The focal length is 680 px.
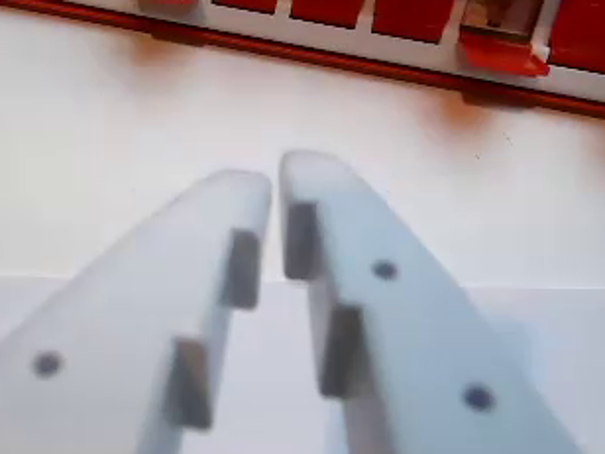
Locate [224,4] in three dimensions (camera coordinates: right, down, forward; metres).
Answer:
(-0.029, -0.087, 0.256)

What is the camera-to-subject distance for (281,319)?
0.239 metres

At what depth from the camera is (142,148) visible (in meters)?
0.256

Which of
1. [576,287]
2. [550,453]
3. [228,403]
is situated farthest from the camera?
[576,287]

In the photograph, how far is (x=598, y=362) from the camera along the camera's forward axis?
0.801ft

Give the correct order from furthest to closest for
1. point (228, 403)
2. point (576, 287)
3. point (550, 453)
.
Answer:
point (576, 287) > point (228, 403) > point (550, 453)

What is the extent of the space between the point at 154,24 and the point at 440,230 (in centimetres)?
13.7

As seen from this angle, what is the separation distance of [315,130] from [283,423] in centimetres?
10.4

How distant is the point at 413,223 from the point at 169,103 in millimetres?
103

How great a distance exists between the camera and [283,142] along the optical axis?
0.260 meters

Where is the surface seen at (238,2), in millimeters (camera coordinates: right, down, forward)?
(-24, -87, 255)

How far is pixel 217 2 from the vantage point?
10.07 inches

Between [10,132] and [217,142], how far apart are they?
0.270ft

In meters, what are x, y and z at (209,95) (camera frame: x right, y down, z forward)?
(-0.036, -0.052, 0.264)

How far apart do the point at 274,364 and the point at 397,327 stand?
16.3 centimetres

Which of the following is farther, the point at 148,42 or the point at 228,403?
the point at 148,42

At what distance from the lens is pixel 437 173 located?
26.1 cm

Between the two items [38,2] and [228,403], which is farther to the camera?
[38,2]

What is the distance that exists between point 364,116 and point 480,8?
0.058m

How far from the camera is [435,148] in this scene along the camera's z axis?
0.866ft

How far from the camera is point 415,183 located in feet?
0.851

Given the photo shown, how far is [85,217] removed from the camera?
247 millimetres
